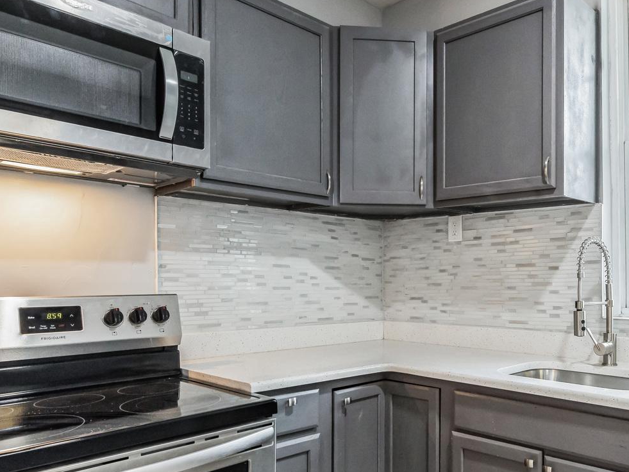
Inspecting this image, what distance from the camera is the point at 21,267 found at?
207 centimetres

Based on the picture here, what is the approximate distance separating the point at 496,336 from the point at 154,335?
1407 millimetres

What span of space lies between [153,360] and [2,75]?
0.97 metres

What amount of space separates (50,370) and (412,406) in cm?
117

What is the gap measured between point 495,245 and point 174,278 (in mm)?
1365

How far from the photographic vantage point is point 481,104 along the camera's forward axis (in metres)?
2.30

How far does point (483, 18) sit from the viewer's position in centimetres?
230

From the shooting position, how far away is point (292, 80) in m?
2.37

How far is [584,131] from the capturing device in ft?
6.99

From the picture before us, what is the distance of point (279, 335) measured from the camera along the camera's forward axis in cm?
265

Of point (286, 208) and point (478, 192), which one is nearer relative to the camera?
point (478, 192)

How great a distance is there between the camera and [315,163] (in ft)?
7.96

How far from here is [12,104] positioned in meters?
1.69

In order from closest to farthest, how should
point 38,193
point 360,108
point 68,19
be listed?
1. point 68,19
2. point 38,193
3. point 360,108

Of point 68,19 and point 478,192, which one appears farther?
point 478,192

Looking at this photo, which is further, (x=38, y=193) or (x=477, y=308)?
(x=477, y=308)

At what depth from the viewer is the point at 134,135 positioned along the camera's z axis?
1877mm

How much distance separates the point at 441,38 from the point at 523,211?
2.70ft

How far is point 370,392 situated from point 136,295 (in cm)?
88

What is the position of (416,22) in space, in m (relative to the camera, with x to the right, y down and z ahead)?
(0.55, -1.12, 3.06)

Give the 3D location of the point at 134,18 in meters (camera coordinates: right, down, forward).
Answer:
(-0.50, -0.63, 1.88)

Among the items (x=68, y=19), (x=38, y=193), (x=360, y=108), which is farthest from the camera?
(x=360, y=108)

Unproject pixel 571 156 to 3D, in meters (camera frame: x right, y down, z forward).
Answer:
(0.97, -0.30, 2.05)
